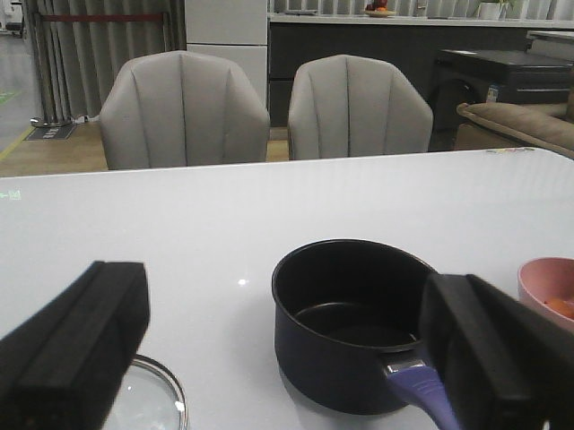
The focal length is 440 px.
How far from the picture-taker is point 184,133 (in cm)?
136.5

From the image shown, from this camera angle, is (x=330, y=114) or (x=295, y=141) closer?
(x=295, y=141)

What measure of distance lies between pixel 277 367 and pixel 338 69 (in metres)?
1.170

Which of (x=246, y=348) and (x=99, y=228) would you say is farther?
(x=99, y=228)

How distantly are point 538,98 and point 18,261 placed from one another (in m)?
2.063

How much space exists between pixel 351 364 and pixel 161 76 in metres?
1.158

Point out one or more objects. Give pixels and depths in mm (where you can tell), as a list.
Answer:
- bowl (547, 286): 525 mm
- glass lid (147, 398)
- pot (350, 331): 482 mm

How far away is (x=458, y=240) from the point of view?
68.0cm

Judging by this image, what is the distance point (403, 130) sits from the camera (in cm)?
141.7

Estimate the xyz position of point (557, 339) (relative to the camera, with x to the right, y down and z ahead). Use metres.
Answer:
(0.045, 0.024, 0.074)

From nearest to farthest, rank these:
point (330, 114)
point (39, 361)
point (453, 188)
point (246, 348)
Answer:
point (39, 361), point (246, 348), point (453, 188), point (330, 114)

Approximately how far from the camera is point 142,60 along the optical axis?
1.309 meters

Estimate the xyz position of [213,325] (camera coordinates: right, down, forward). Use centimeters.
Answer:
(-8.2, 14.3, 48.3)

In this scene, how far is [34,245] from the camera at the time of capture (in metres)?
0.627

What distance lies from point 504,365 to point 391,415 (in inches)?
14.05

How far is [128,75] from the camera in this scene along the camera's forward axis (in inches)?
49.90

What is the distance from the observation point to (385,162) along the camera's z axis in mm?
984

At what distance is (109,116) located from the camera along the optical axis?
1.199 m
